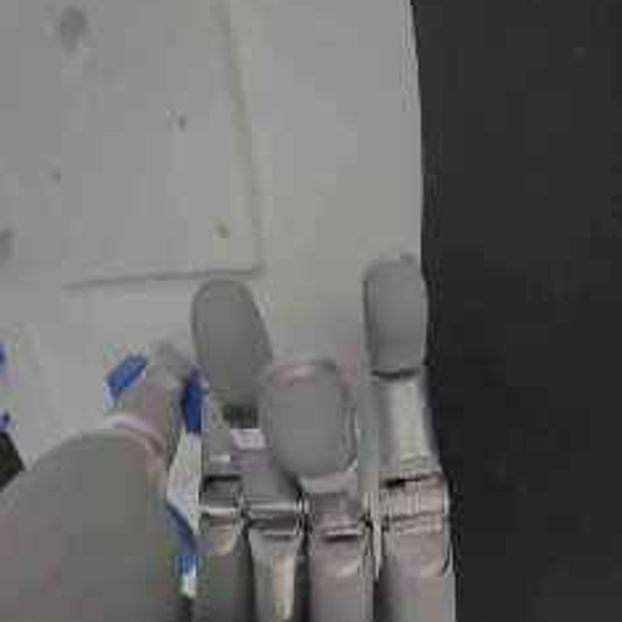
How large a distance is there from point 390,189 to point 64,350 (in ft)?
0.60

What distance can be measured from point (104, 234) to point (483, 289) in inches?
5.35

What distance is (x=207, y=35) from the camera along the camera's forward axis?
0.10 m

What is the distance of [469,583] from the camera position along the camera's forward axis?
0.14m

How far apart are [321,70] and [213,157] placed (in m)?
0.04

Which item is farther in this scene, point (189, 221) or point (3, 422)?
point (3, 422)

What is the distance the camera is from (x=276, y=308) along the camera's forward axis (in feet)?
0.42

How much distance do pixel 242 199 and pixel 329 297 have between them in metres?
0.04

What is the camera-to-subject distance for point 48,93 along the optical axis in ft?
0.38

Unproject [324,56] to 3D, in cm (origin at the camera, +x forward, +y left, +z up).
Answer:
(9.7, -0.7, 5.7)

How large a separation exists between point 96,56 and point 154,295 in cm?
7.9

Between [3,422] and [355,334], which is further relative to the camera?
[3,422]

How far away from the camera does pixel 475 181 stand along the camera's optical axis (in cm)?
9.6

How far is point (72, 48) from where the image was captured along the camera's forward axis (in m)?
0.11

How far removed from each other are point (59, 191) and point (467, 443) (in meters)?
0.18

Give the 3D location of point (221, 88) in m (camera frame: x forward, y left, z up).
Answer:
(0.101, 0.023, 0.054)

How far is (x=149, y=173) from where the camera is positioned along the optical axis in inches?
4.55

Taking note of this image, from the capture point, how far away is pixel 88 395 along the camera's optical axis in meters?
0.18

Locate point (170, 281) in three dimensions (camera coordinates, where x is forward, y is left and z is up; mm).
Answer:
(135, 54, 11)

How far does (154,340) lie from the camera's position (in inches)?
5.72

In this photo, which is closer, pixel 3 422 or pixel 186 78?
pixel 186 78
